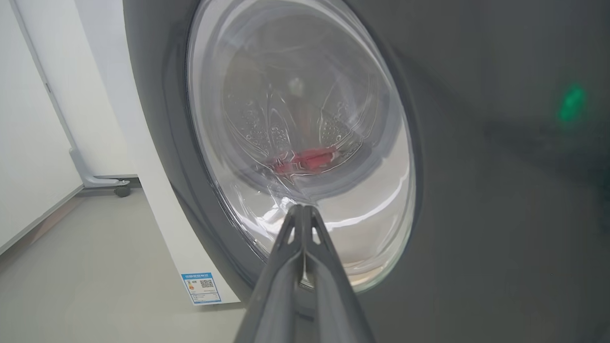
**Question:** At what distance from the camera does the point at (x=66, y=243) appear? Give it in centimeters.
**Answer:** 75.3 centimeters

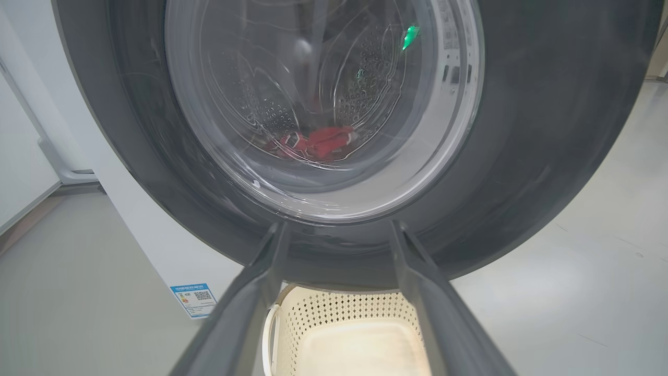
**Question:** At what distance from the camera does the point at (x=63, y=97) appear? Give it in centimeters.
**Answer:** 25.8 centimeters

